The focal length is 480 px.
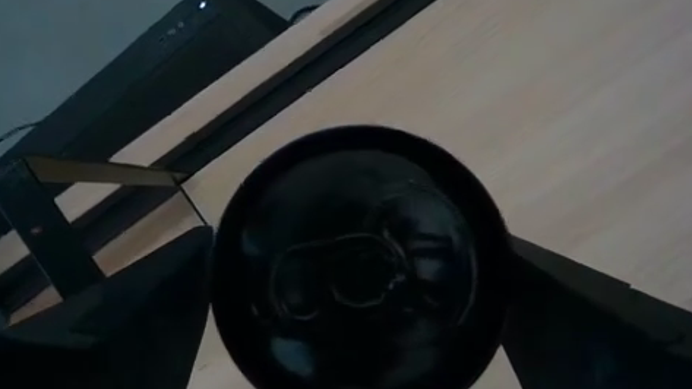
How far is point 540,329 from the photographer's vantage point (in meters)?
0.09

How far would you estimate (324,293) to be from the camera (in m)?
0.08

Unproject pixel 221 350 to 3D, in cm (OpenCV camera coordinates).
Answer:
(-7.5, 9.4, 28.4)

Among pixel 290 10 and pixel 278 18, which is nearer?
pixel 278 18

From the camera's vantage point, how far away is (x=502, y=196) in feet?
0.81

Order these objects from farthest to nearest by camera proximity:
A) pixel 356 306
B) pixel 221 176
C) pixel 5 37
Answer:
pixel 5 37
pixel 221 176
pixel 356 306

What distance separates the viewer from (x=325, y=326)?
3.28 inches

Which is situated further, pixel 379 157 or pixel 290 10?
pixel 290 10

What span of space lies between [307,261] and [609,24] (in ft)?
0.79

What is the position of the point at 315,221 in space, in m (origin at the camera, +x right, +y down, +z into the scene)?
(-0.006, 0.005, 0.084)

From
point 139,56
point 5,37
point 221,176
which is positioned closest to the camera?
point 221,176

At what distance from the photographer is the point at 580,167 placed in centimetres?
24.8

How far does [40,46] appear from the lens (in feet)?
3.55

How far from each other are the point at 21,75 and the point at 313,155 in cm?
130.0

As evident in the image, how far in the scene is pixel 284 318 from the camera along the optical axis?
83 mm

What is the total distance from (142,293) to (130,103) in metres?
0.61

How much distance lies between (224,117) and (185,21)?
43.7 centimetres

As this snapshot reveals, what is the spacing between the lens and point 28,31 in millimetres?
1082

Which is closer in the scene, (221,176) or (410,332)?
(410,332)

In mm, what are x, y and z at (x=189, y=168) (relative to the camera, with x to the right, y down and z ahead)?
(-85, -14, 251)

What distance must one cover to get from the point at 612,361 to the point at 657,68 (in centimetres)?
23.3

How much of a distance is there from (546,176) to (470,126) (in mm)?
46

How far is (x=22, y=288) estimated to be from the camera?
0.27m
